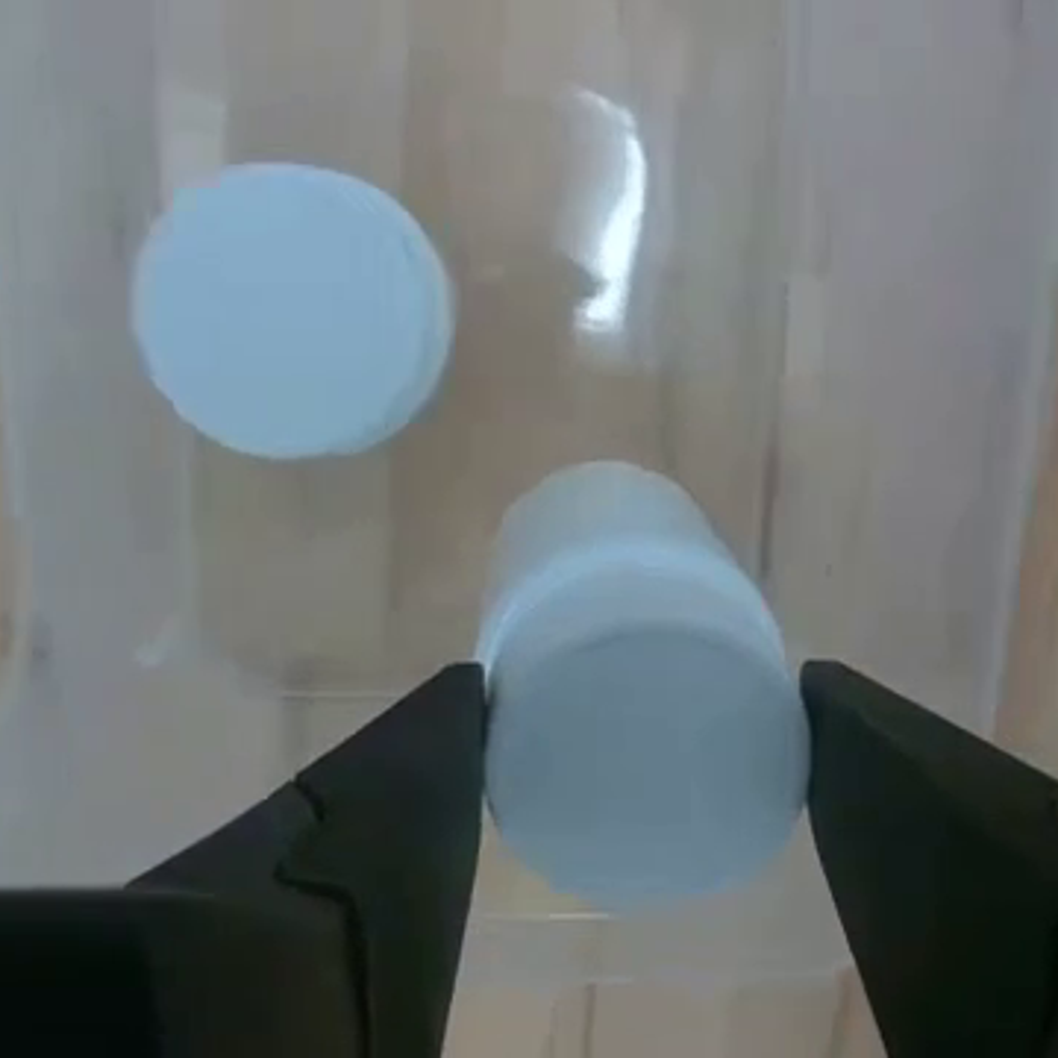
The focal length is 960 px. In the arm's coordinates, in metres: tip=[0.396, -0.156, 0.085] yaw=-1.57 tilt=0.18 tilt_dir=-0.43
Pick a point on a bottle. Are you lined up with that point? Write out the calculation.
Bottle: pixel (633, 706)
Going straight down, the gripper lands at: (644, 696)
Error right in the picture ≈ -0.003 m
Error up in the picture ≈ 0.002 m
Picture right, in the arm's axes = (cos(yaw), sin(yaw)) = (cos(-1.57), sin(-1.57)) = (0.001, -1.000)
Picture up, in the arm's axes = (-sin(yaw), cos(yaw)) = (1.000, 0.001)
Move = error right × picture right + error up × picture up = -0.003 × (0.001, -1.000) + 0.002 × (1.000, 0.001) = (0.002, 0.003) m
New position = tip + move = (0.396, -0.156) + (0.002, 0.003) = (0.398, -0.153) m
Length of the move = √(0.002² + 0.003²) = 0.004 m
Lined up (within 0.02 m)? 0.004 < 0.02, so yes
